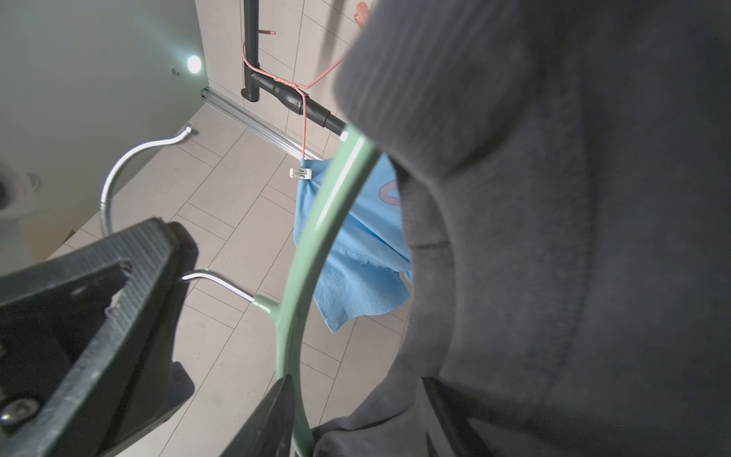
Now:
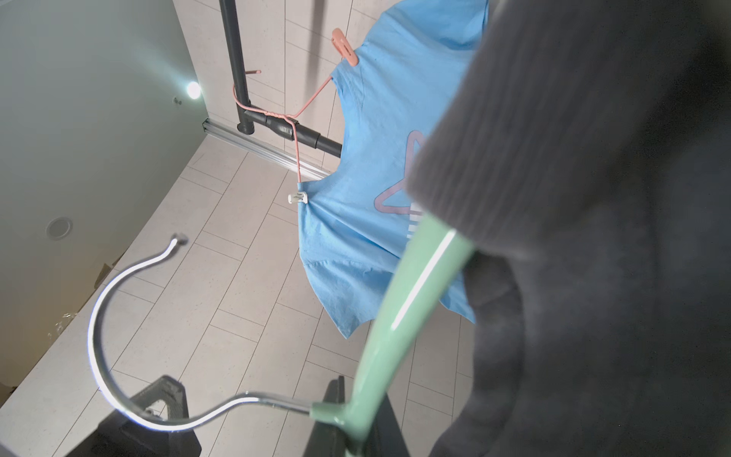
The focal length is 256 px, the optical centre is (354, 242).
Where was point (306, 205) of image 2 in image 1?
[307, 183]
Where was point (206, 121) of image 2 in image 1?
[205, 89]
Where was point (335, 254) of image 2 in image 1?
hidden
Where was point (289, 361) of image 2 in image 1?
[266, 353]
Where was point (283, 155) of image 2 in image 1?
[283, 138]
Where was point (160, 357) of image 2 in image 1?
hidden
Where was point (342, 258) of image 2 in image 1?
[338, 246]
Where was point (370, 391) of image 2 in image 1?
moved
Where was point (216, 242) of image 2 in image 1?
[201, 216]
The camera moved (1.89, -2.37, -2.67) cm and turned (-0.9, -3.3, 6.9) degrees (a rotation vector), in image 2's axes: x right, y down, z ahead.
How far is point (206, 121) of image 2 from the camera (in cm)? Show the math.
Match in image 1: (205, 89)
Lens distortion: small, but non-square pixels can throw off triangulation
Depth by eye ≈ 72.1 cm
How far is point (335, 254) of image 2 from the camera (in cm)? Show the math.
Match in image 1: hidden, so can't triangulate
Depth by eye ≈ 41.8 cm
